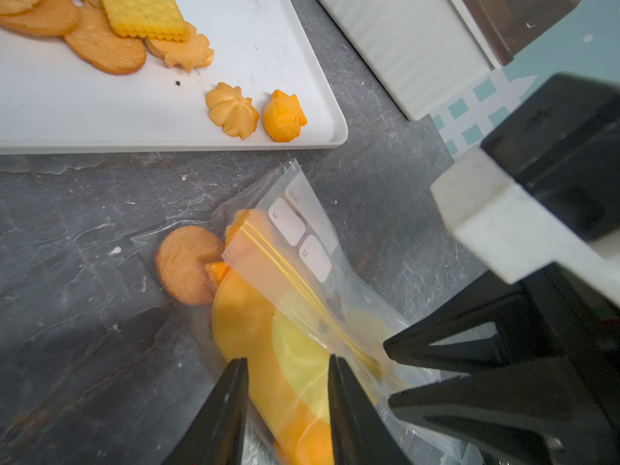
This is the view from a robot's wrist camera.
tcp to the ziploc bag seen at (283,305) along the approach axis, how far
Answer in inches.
1.8 inches

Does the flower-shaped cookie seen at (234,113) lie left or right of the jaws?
Left

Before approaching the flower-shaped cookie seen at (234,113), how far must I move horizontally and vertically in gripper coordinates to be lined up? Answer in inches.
Left by 1.5 inches, up by 2.8 inches

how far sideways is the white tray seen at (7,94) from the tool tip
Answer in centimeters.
Left by 13.2 centimeters

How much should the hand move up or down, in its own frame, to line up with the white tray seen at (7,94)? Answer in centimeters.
Up by 8.4 centimeters

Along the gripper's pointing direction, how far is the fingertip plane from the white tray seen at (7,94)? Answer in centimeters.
7.4 centimeters

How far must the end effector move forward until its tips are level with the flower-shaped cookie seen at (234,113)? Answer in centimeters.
14.6 centimeters

